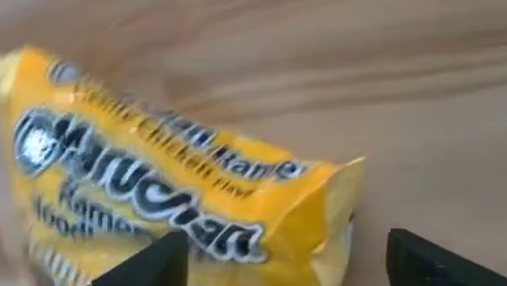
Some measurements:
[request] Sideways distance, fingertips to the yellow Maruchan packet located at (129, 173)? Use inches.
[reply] For the yellow Maruchan packet located at (129, 173): 1.8 inches left.
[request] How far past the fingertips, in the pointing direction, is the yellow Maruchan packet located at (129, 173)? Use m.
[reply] Still 0.022 metres.
